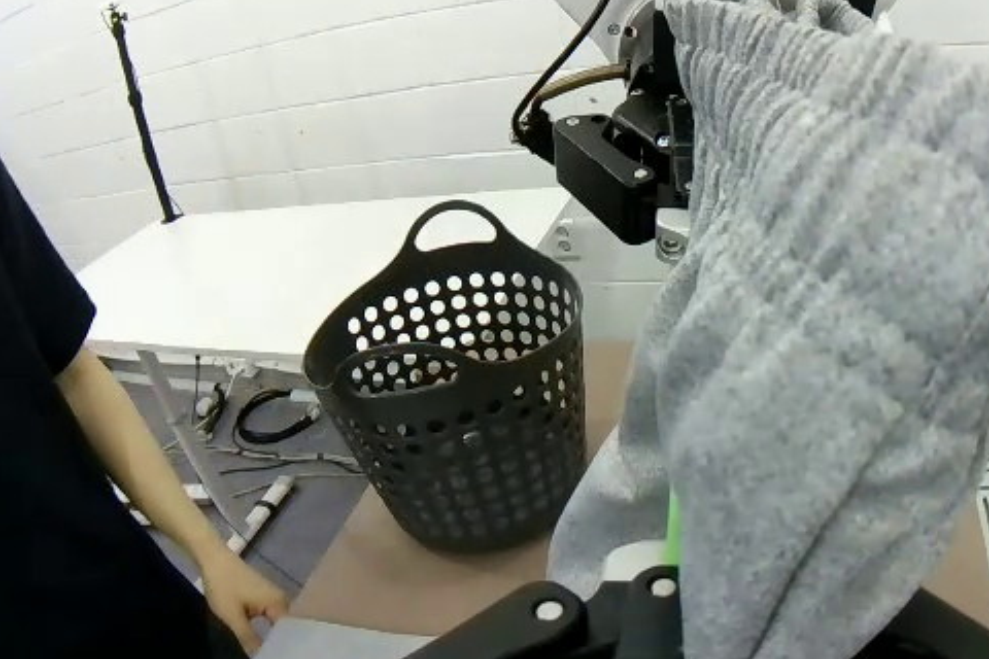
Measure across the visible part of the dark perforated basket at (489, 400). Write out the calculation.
Physical span: about 24.4 cm
Edge pixels: (377, 489), (572, 277)
Span in the image = sqrt((572 - 377)^2 + (489 - 277)^2) = 288 px
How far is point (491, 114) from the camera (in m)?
1.795
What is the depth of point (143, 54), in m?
1.940
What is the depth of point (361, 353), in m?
0.632
